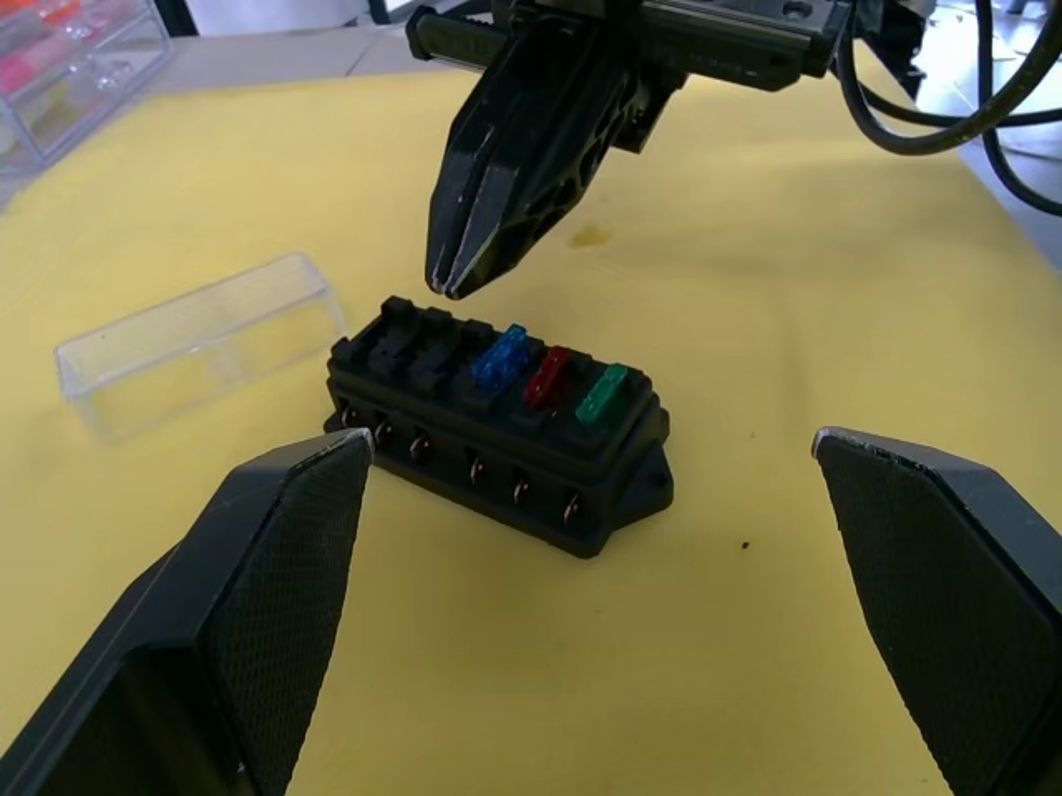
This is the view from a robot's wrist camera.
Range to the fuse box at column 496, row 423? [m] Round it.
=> 0.16m, roughly.
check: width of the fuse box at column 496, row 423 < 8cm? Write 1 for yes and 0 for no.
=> 1
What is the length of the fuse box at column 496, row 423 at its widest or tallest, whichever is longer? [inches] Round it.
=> Around 4in, longest side.
